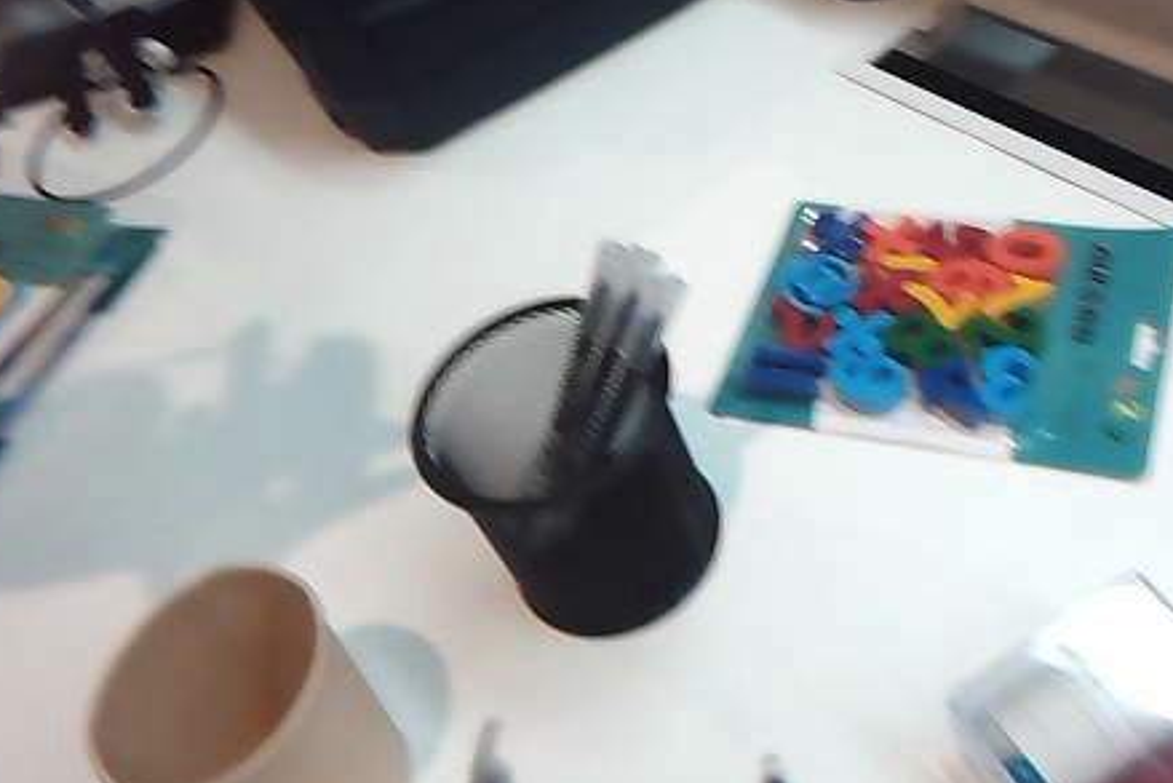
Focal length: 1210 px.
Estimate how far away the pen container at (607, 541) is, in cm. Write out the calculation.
Physical size ≈ 12.2 cm
Edges: (474, 334), (687, 591)
Size in the image = √((687 - 474)² + (591 - 334)²) = 334 px
Distance from the camera = focal length × physical size / size in the image = 1210 × 12.2 / 334 = 44.2 cm
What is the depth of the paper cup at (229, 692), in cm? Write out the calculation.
Physical size ≈ 9.9 cm
Edges: (119, 655), (404, 753)
Size in the image = √((404 - 119)² + (753 - 655)²) = 301 px
Distance from the camera = focal length × physical size / size in the image = 1210 × 9.9 / 301 = 39.8 cm
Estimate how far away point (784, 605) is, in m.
0.448
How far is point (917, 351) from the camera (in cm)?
49.7
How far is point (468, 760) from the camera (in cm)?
43.2
